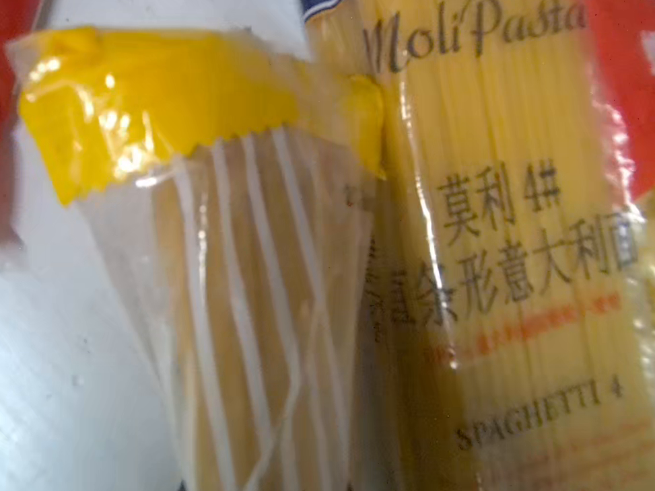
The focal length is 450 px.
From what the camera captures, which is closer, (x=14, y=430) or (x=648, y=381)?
(x=14, y=430)

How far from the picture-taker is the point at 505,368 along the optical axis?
11.6cm

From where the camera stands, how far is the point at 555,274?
12.1 centimetres

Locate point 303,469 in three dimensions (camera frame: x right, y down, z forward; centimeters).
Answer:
(-0.4, 3.0, 6.8)

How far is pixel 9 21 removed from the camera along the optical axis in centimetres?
9.5

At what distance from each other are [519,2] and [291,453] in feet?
0.36

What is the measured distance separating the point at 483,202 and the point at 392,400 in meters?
0.05

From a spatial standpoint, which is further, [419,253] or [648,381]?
[648,381]

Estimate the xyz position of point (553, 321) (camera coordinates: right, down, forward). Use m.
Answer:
(0.053, 0.017, 0.121)

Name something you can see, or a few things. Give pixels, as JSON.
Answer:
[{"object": "long yellow PASTATIME pack", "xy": [251, 247]}]

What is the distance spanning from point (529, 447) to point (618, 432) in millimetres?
26

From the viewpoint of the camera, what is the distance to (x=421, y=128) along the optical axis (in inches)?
4.25

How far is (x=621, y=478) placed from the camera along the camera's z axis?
12.8 centimetres

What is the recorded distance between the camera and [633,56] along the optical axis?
14.0 cm

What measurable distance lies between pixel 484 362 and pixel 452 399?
11 millimetres

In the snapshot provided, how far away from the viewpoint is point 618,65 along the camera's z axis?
0.451ft

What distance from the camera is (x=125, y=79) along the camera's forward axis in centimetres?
6.6

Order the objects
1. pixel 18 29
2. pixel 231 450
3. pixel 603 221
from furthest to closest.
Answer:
pixel 603 221
pixel 18 29
pixel 231 450
